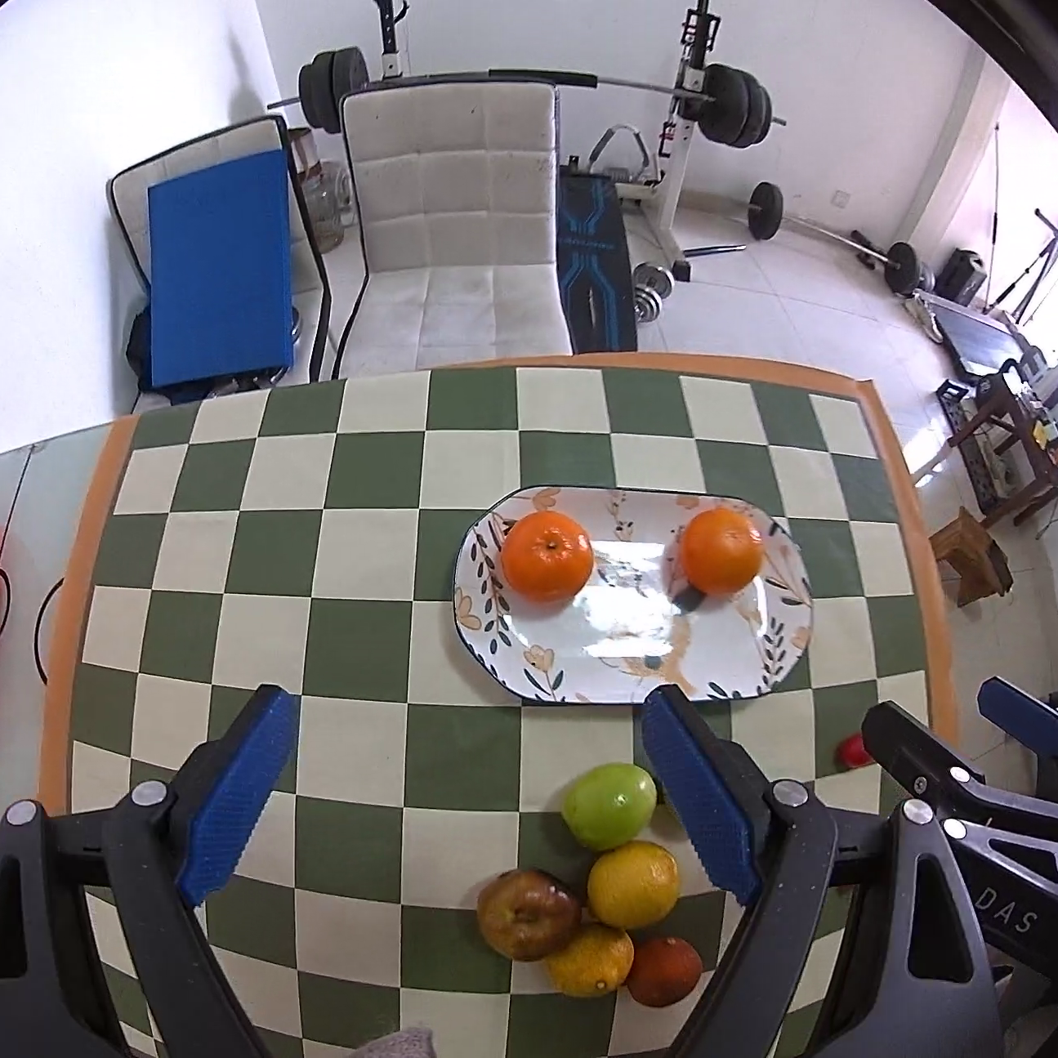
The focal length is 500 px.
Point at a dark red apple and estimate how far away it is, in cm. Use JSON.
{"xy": [528, 916], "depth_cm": 23.8}
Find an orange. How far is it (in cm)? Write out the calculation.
Position in the image: (546, 554)
Endpoints: (507, 535), (587, 579)
Apparent span = √((587 − 507)² + (579 − 535)²) = 91 px
Real span ≈ 6.0 cm
Depth = focal length × real span / apparent span = 500 × 6.0 / 91 = 33.0 cm
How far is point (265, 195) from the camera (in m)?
0.673
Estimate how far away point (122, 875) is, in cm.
5.1
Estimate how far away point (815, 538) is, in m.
0.370
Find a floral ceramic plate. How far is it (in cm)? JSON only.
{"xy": [636, 631], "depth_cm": 34.5}
